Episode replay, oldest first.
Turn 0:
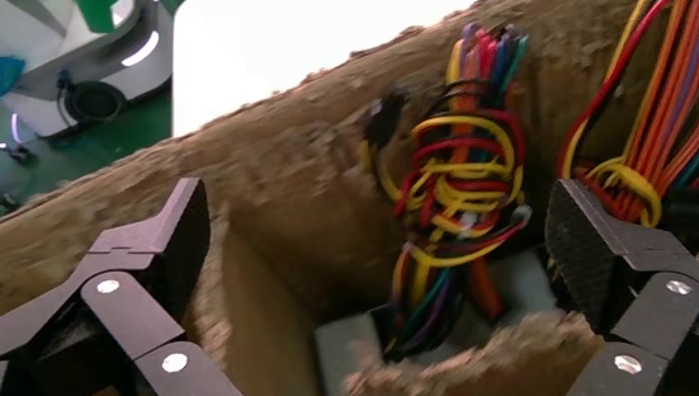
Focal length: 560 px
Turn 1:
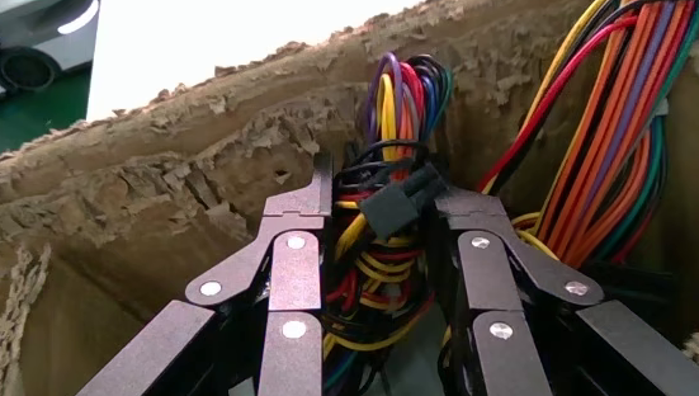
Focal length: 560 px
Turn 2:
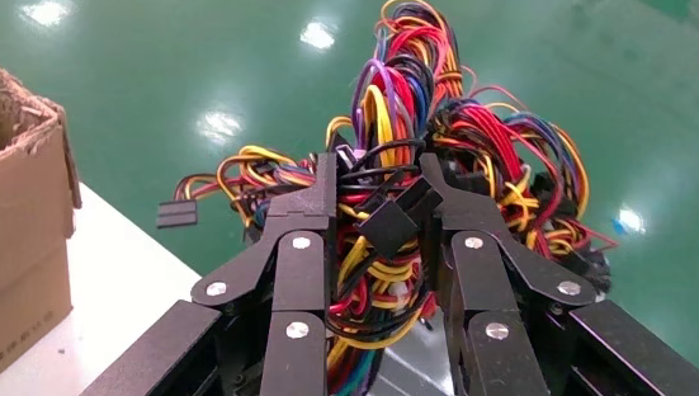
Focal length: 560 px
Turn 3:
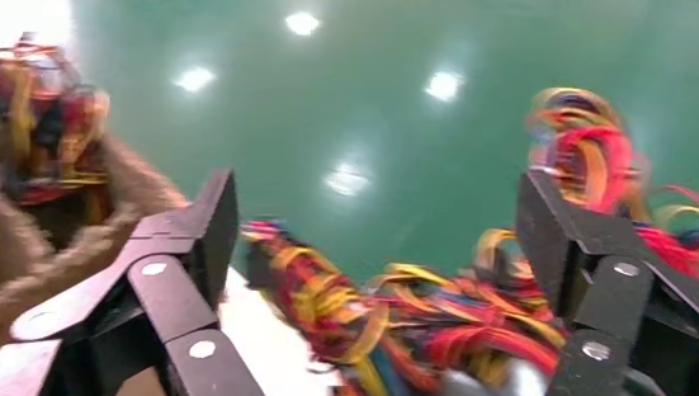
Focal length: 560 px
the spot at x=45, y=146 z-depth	479 millimeters
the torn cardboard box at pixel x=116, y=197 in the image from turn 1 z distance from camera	170 millimeters
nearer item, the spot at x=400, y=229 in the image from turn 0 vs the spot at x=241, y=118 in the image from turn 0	The spot at x=241, y=118 in the image from turn 0
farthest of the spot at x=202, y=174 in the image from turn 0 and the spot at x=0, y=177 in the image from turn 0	The spot at x=0, y=177 in the image from turn 0
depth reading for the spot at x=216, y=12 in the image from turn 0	805 millimeters
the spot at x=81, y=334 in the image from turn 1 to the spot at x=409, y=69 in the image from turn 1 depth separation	28 millimeters
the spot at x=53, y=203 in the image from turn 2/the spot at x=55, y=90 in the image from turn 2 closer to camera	The spot at x=53, y=203 in the image from turn 2
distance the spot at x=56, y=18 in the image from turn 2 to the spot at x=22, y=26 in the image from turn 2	114 millimeters
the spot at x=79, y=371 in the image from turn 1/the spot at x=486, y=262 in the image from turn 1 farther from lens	The spot at x=79, y=371 in the image from turn 1
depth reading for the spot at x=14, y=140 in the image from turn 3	478 millimeters
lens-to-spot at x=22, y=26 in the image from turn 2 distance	1725 millimeters
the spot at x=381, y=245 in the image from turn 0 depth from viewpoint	253 millimeters
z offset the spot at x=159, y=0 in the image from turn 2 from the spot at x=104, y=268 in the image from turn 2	1437 millimeters
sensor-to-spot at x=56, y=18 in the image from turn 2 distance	1799 millimeters
